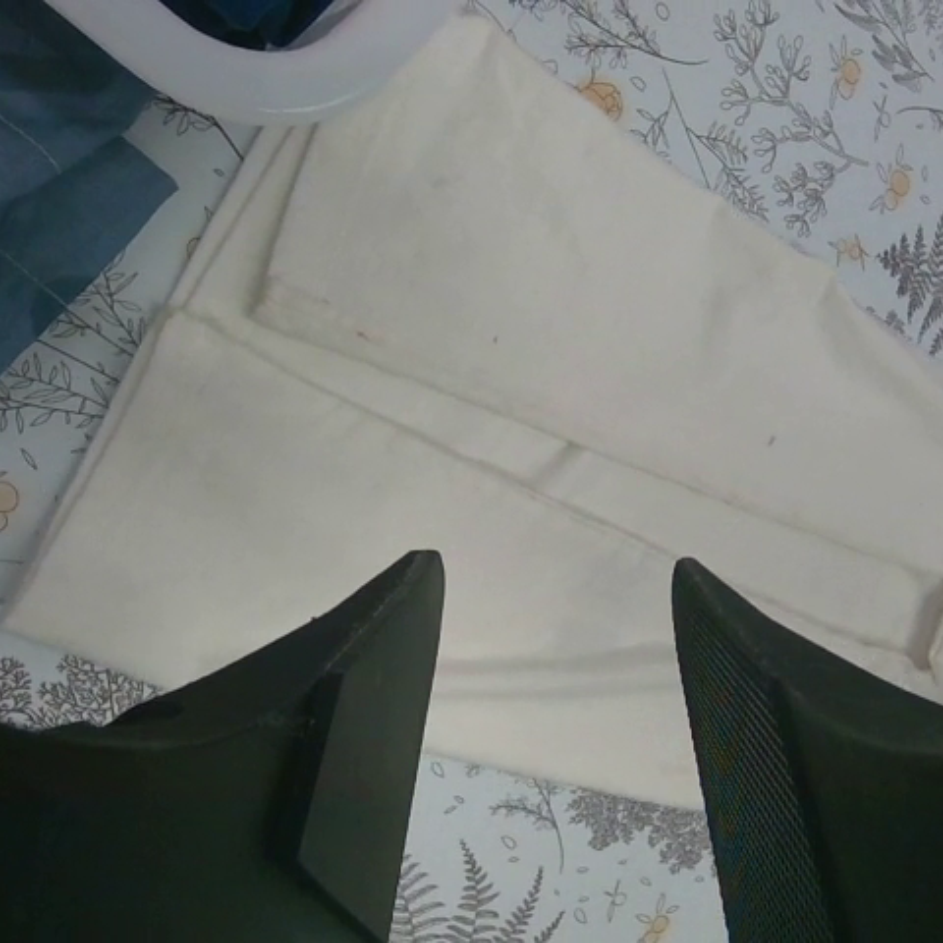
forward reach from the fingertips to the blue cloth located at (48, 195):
114 mm
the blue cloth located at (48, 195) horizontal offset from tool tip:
Left 142 mm
